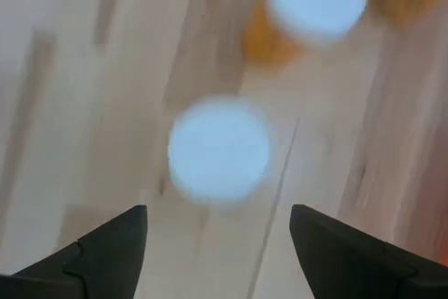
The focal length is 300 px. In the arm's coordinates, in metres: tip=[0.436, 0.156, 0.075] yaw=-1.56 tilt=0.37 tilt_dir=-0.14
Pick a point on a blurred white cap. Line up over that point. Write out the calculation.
Blurred white cap: pixel (219, 149)
Where the gripper would land: (214, 209)
Error right in the picture ≈ 0.002 m
Error up in the picture ≈ 0.025 m
Picture right, in the arm's axes = (cos(yaw), sin(yaw)) = (cos(-1.56), sin(-1.56)) = (0.011, -1.000)
Picture up, in the arm's axes = (-sin(yaw), cos(yaw)) = (1.000, 0.011)
Move = error right × picture right + error up × picture up = 0.002 × (0.011, -1.000) + 0.025 × (1.000, 0.011) = (0.025, -0.002) m
Target = tip + move = (0.436, 0.156) + (0.025, -0.002) = (0.461, 0.154) m
Length of the move = √(0.025² + (-0.002)²) = 0.025 m
Lined up before the move (within 0.02 m)? 0.025 ≥ 0.02, so no
